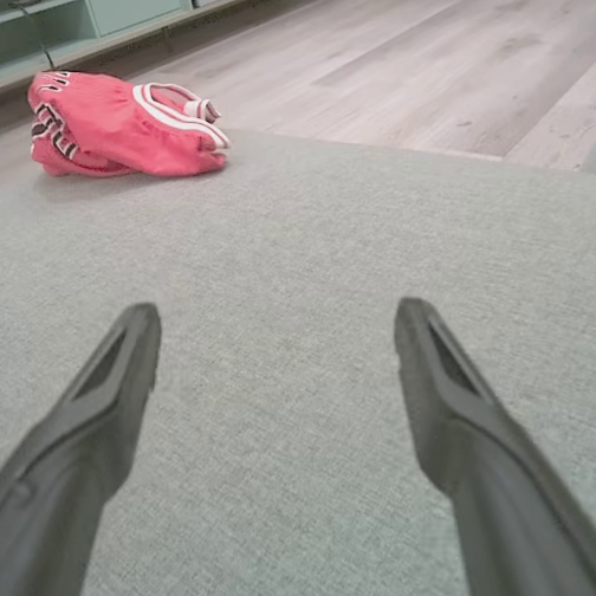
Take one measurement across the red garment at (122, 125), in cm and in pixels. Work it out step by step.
Physical size ≈ 15.5 cm
Endpoints: (35, 121), (220, 131)
Size in the image = √((220 - 35)² + (131 - 121)²) = 185 px
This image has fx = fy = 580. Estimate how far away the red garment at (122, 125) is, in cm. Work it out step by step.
Distance = focal length × physical size / size in the image = 580 × 15.5 / 185 = 48.6 cm
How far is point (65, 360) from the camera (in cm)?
28.2
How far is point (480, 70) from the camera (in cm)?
169.7
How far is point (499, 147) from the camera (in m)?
1.26
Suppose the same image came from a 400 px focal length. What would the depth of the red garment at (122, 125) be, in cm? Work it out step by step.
Distance = focal length × physical size / size in the image = 400 × 15.5 / 185 = 33.5 cm
